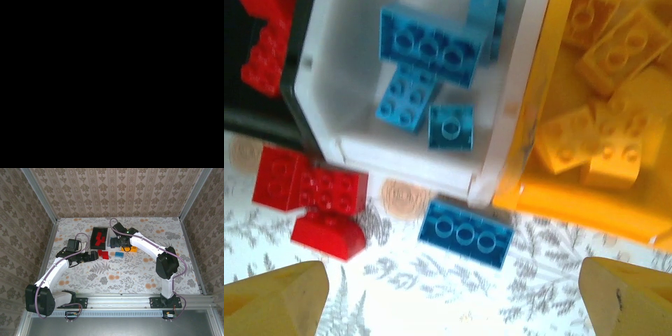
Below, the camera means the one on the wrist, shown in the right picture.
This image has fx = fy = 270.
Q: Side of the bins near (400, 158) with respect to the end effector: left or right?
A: left
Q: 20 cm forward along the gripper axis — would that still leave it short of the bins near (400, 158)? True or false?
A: false
